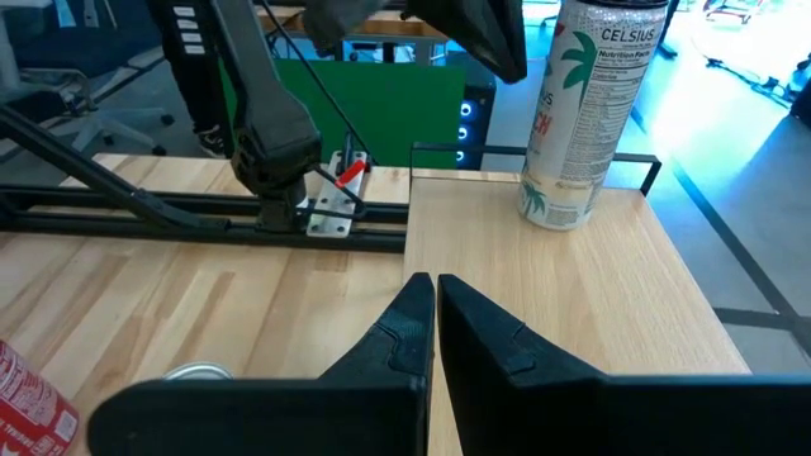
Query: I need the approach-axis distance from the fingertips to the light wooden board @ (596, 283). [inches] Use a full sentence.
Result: Projected onto the approach axis, the distance from the fingertips to the light wooden board @ (596, 283) comes to 5.8 in.
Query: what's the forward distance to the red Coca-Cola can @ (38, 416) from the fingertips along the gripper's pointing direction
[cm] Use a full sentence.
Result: Along where the gripper points, the separation between its tips and the red Coca-Cola can @ (38, 416) is 13.0 cm.
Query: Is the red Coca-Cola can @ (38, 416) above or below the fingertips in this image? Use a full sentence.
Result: The red Coca-Cola can @ (38, 416) appears below the fingertips in the image.
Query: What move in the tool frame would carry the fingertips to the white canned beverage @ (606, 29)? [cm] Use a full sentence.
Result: In the gripper's frame, the offset from the fingertips to the white canned beverage @ (606, 29) is 9.7 cm right, 7.6 cm up and 14.5 cm forward.
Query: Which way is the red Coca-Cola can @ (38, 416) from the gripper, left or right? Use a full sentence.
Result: Relative to the gripper, the red Coca-Cola can @ (38, 416) is on the left.
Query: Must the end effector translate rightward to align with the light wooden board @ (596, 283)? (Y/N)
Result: Y.
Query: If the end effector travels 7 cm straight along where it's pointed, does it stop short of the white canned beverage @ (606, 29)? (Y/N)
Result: Y.
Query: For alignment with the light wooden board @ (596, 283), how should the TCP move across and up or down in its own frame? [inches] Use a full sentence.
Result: Aligning the claw with the light wooden board @ (596, 283) in the gripper frame takes 4.6 in right and 3.0 in down.
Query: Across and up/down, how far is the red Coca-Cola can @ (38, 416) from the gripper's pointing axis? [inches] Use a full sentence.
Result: The sideways and vertical offset from the gripper's axis to the red Coca-Cola can @ (38, 416) is 10.7 in left and 6.9 in down.
